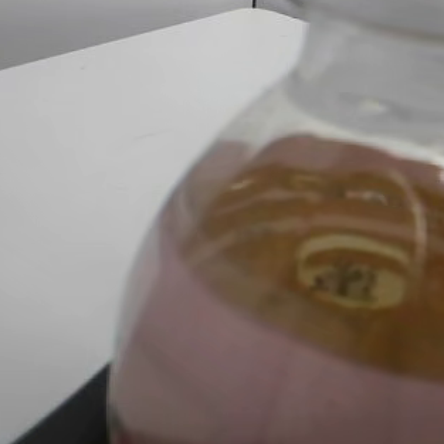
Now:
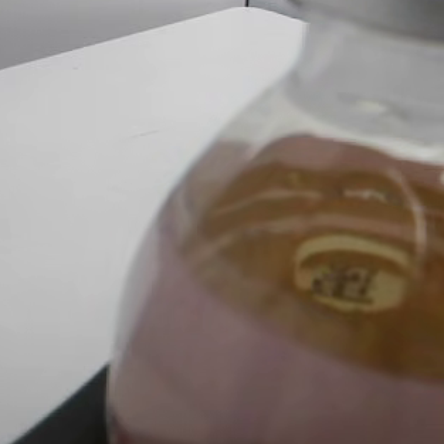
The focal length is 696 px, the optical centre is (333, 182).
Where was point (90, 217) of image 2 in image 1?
[92, 217]
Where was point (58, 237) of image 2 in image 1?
[61, 237]
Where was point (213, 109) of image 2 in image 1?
[217, 111]
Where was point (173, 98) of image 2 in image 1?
[177, 99]
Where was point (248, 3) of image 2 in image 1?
[255, 4]
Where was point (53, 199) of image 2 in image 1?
[56, 199]
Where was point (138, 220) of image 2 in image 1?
[140, 221]
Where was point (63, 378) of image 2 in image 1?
[63, 377]
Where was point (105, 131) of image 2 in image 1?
[109, 131]
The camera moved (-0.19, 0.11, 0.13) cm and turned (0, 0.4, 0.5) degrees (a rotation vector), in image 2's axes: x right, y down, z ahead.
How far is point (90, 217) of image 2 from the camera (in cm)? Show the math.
Same point in image 1: (92, 217)
Lens distortion: small
Corrected for the turn = (92, 217) rotated by (0, -0.4, -0.5) degrees = (87, 219)
Parallax in x = 87 − 90 = -3 px, too small to triangulate
Depth ≈ 37.6 cm
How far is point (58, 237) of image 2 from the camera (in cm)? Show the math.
Same point in image 1: (61, 237)
Lens distortion: small
Corrected for the turn = (61, 237) rotated by (0, -0.4, -0.5) degrees = (56, 240)
Parallax in y = 240 − 237 = 3 px, too small to triangulate
Depth ≈ 35.5 cm
